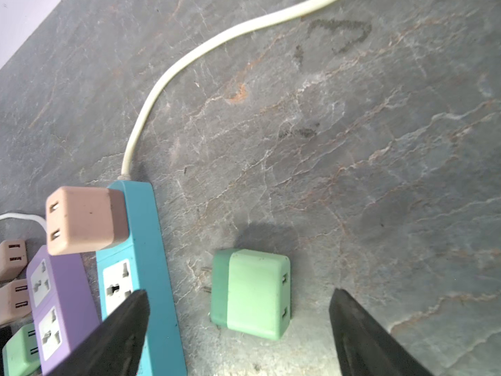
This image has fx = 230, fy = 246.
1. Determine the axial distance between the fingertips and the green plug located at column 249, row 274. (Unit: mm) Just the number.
35
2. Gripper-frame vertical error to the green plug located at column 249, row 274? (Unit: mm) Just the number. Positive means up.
-26
